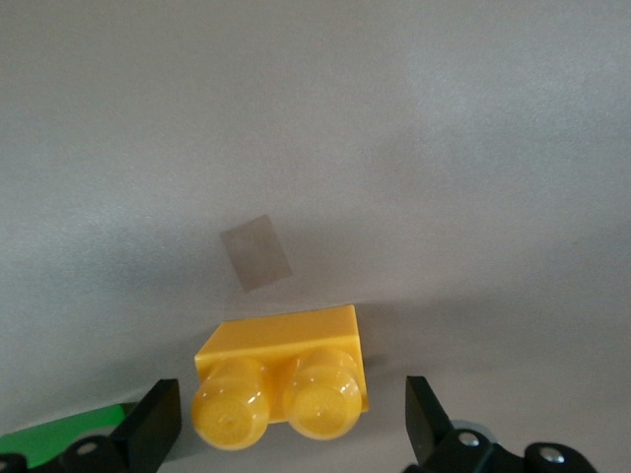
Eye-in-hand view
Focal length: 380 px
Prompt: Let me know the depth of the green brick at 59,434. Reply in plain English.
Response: The distance between the camera and the green brick at 59,434 comes out to 17.4 cm.

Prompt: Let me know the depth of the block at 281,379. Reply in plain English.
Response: The distance between the camera and the block at 281,379 comes out to 13.9 cm.

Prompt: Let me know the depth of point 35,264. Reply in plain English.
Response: The distance between the camera and point 35,264 comes out to 17.5 cm.

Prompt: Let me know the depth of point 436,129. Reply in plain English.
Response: The distance between the camera and point 436,129 comes out to 16.5 cm.

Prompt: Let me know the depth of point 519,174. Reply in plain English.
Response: The distance between the camera and point 519,174 comes out to 16.7 cm.

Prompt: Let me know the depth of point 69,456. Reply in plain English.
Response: The distance between the camera and point 69,456 comes out to 10.0 cm.

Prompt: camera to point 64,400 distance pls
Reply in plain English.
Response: Point 64,400 appears at a camera distance of 18.4 cm.

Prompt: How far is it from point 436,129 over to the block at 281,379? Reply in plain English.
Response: Going straight from point 436,129 to the block at 281,379 covers 12.1 cm.

